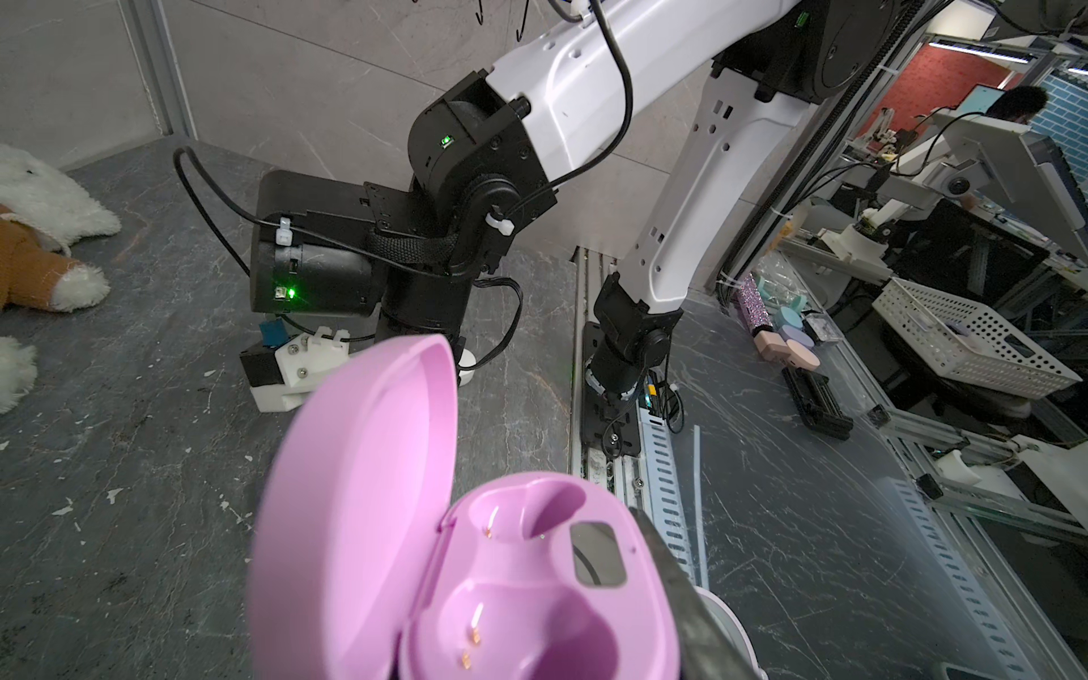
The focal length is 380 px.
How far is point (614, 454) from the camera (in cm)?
42.8
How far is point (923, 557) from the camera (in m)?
0.46
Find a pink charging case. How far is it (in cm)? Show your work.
Location: (447, 589)
Edges: (260, 507), (625, 507)
Size in the image = 625 − 260 = 365 px
Actual size ≈ 5.7 cm
Distance = focal length × actual size ÷ size in the image = 380 × 5.7 ÷ 365 = 5.9 cm
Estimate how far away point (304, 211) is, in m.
0.18
